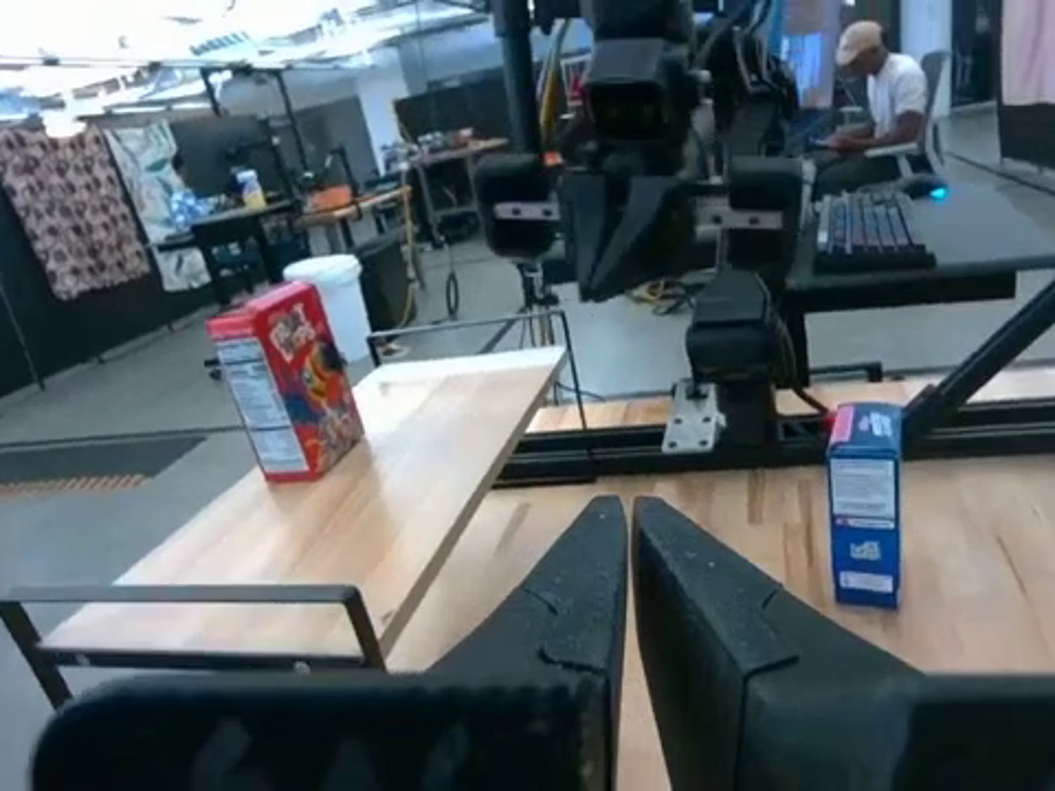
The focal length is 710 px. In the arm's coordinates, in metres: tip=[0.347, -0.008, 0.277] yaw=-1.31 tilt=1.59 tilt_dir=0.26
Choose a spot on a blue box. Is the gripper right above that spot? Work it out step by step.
Blue box: at (867, 436)
Going straight down, the gripper lands: below the image
Error right in the image: about 0.162 m
Error up in the image: about 0.324 m
Image right, in the arm's axes = (cos(yaw), sin(yaw)) = (cos(-1.31), sin(-1.31)) = (0.258, -0.966)
Image up, in the arm's axes = (-sin(yaw), cos(yaw)) = (0.966, 0.258)
Move = error right * image right + error up * image up = 0.162 * (0.258, -0.966) + 0.324 * (0.966, 0.258) = (0.355, -0.073) m
Target = tip + move = (0.347, -0.008) + (0.355, -0.073) = (0.702, -0.081) m
Length of the move = sqrt(0.355^2 + (-0.073)^2) = 0.362 m
Lined up (within 0.02 m)? 0.362 >= 0.02, so no
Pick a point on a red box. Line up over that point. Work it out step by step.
Red box: at (280, 359)
Going straight down, the gripper lands: below the image
Error right in the image: about -0.206 m
Error up in the image: about 0.350 m
Image right, in the arm's axes = (cos(yaw), sin(yaw)) = (cos(-1.31), sin(-1.31)) = (0.258, -0.966)
Image up, in the arm's axes = (-sin(yaw), cos(yaw)) = (0.966, 0.258)
Move = error right * image right + error up * image up = -0.206 * (0.258, -0.966) + 0.350 * (0.966, 0.258) = (0.285, 0.289) m
Target = tip + move = (0.347, -0.008) + (0.285, 0.289) = (0.632, 0.281) m
Length of the move = sqrt(0.285^2 + 0.289^2) = 0.406 m
Lined up before moving (within 0.02 m)? 0.406 >= 0.02, so no
